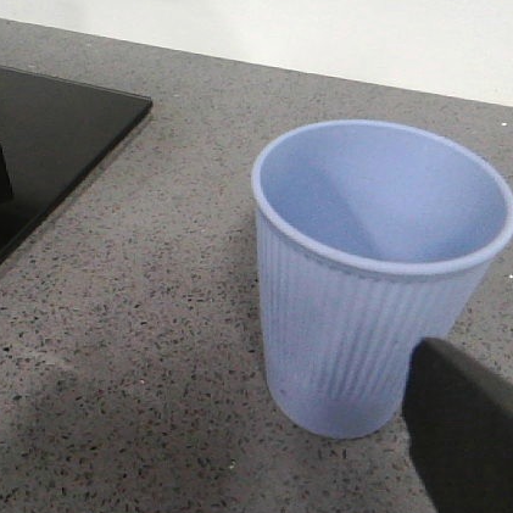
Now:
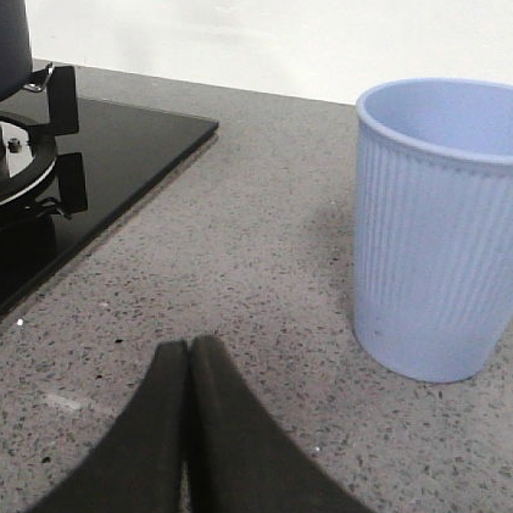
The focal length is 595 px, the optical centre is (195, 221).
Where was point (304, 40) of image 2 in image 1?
[246, 0]
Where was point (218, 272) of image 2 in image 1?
[133, 302]
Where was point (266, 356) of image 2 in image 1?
[171, 411]
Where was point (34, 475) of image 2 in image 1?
out of view
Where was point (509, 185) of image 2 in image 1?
[401, 289]
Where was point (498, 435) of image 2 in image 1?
[397, 503]
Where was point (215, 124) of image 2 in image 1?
[147, 104]
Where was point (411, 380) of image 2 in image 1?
[316, 437]
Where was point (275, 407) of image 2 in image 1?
[173, 477]
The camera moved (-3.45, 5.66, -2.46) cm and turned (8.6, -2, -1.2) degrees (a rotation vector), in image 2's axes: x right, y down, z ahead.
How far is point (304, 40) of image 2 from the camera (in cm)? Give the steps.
Same point in image 1: (246, 0)
Lens distortion: small
Without the rotation = (246, 0) rotated by (-8.6, 2, 1.2) degrees = (268, 98)
Parallax in y = 98 - 40 = 58 px
Pixels from centre = 98 - 221 = -123 px
Depth = (focal length * move down - pixels from centre * move ahead) / parallax = (595 * 5.66 - (-123) * (-2.46)) / 58 = (3367.7 - 302.58) / 58 = 3065.12 / 58 = 52.8 cm
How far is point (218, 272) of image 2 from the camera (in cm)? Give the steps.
Same point in image 1: (133, 302)
Lens distortion: small
Without the rotation = (133, 302) rotated by (-8.6, 2, 1.2) degrees = (150, 394)
Parallax in y = 394 - 272 = 122 px
Pixels from centre = 394 - 221 = 173 px
Depth = (focal length * move down - pixels from centre * move ahead) / parallax = (595 * 5.66 - 173 * (-2.46)) / 122 = (3367.7 - (-425.58)) / 122 = 3793.28 / 122 = 31.1 cm
